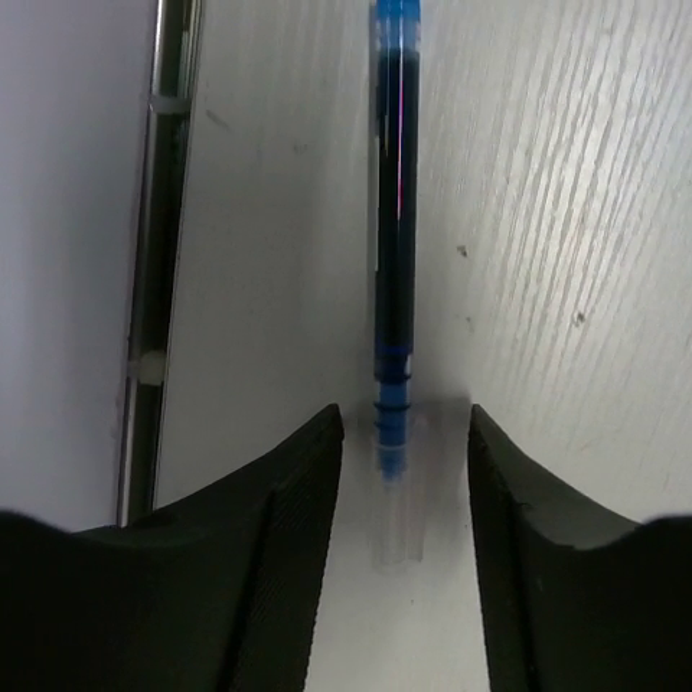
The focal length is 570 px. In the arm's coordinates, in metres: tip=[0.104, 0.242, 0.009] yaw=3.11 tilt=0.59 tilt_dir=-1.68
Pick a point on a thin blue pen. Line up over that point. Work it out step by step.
Thin blue pen: pixel (394, 216)
Going straight down, the gripper lands at: (403, 417)
Error right in the picture: about -0.002 m
Error up in the picture: about 0.052 m
Picture right, in the arm's axes = (cos(yaw), sin(yaw)) = (cos(3.11), sin(3.11)) = (-1.000, 0.032)
Picture up, in the arm's axes = (-sin(yaw), cos(yaw)) = (-0.032, -1.000)
Move = error right * picture right + error up * picture up = -0.002 * (-1.000, 0.032) + 0.052 * (-0.032, -1.000) = (0.000, -0.052) m
Target = tip + move = (0.104, 0.242) + (0.000, -0.052) = (0.104, 0.190) m
Length of the move = sqrt(0.000^2 + (-0.052)^2) = 0.052 m
Lined up before moving (within 0.02 m)? 0.052 >= 0.02, so no
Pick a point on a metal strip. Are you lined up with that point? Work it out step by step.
Metal strip: pixel (160, 216)
Going straight down, the gripper lands at: (403, 417)
Error right in the picture: about -0.057 m
Error up in the picture: about 0.051 m
Picture right, in the arm's axes = (cos(yaw), sin(yaw)) = (cos(3.11), sin(3.11)) = (-1.000, 0.032)
Picture up, in the arm's axes = (-sin(yaw), cos(yaw)) = (-0.032, -1.000)
Move = error right * picture right + error up * picture up = -0.057 * (-1.000, 0.032) + 0.051 * (-0.032, -1.000) = (0.055, -0.053) m
Target = tip + move = (0.104, 0.242) + (0.055, -0.053) = (0.159, 0.189) m
Length of the move = sqrt(0.055^2 + (-0.053)^2) = 0.076 m
Lined up (within 0.02 m)? 0.076 >= 0.02, so no
